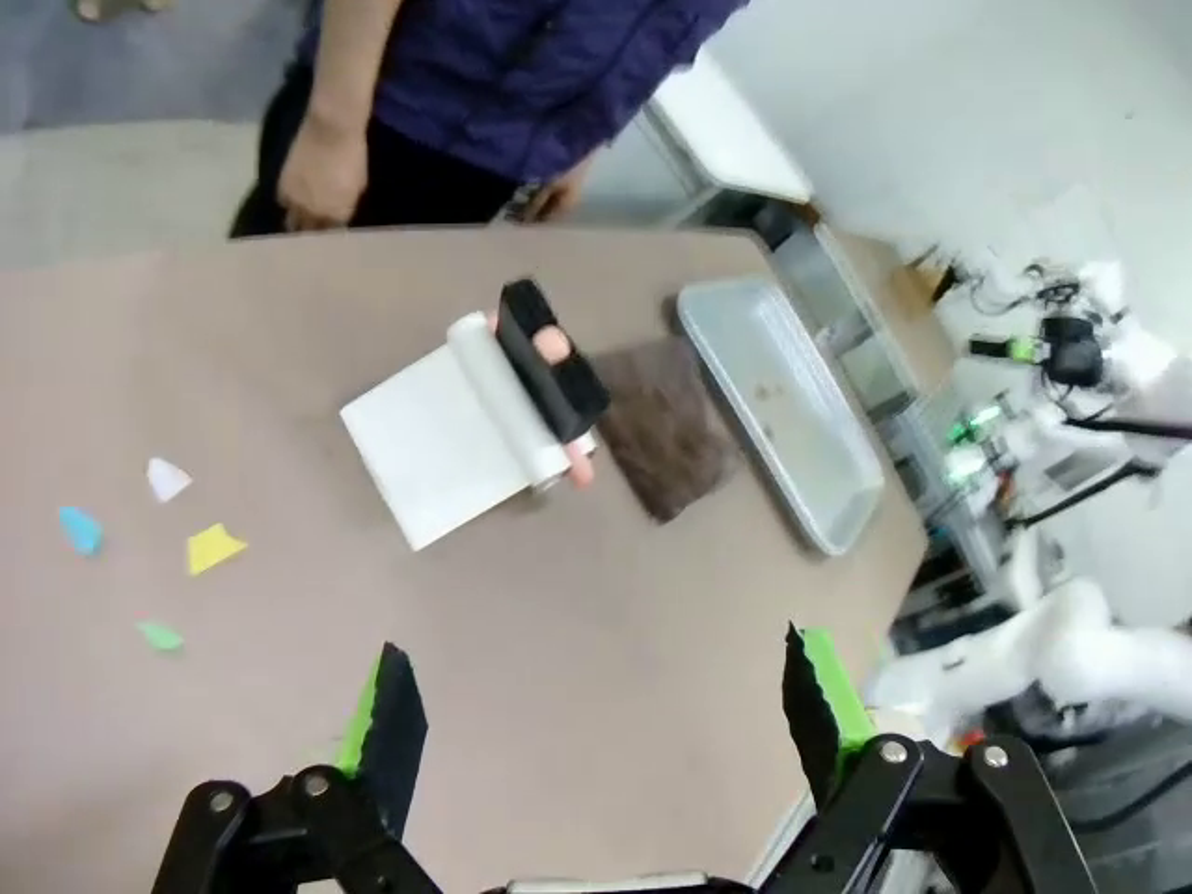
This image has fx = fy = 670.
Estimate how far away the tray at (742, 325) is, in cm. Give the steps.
True span ≈ 37.4 cm
Edge pixels: (718, 282), (862, 531)
Span in the image = √((862 − 718)² + (531 − 282)²) = 288 px
Depth = focal length × true span / span in the image = 670 × 37.4 / 288 = 87.0 cm
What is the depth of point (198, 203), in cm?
134.0
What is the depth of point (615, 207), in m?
2.782
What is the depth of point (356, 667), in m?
0.345
